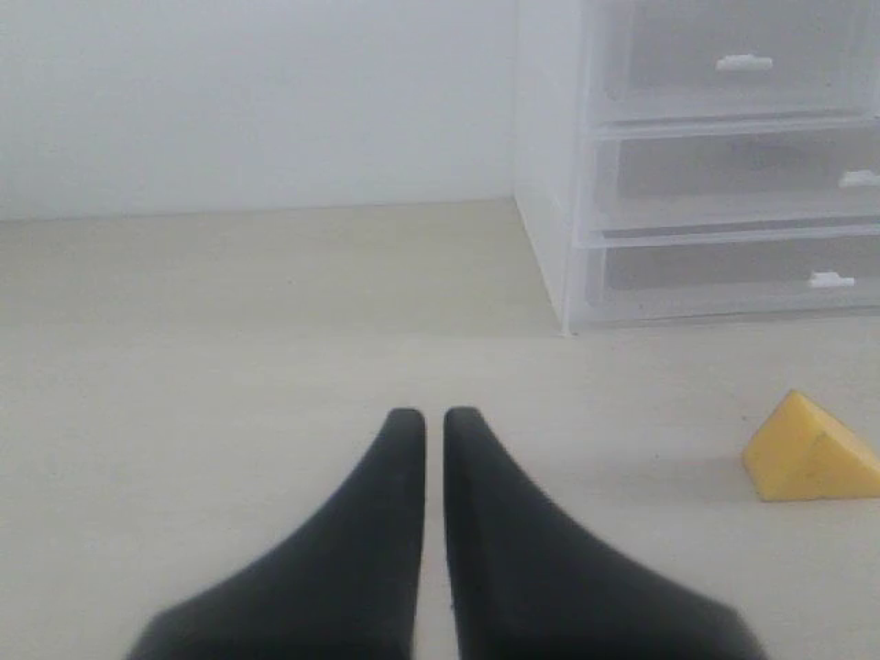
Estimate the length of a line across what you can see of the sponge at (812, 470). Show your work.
Real span ≈ 4.6 cm
Opposite edges: (787, 501), (847, 428)
Apparent span = √((847 − 787)² + (501 − 428)²) = 94 px
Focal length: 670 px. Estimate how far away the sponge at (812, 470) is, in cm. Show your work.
Depth = focal length × real span / apparent span = 670 × 4.6 / 94 = 32.8 cm
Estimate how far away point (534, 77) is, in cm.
53.7
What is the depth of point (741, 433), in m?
0.390
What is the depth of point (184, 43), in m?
0.599
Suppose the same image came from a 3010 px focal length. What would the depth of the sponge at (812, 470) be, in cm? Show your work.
Depth = focal length × real span / apparent span = 3010 × 4.6 / 94 = 147.3 cm
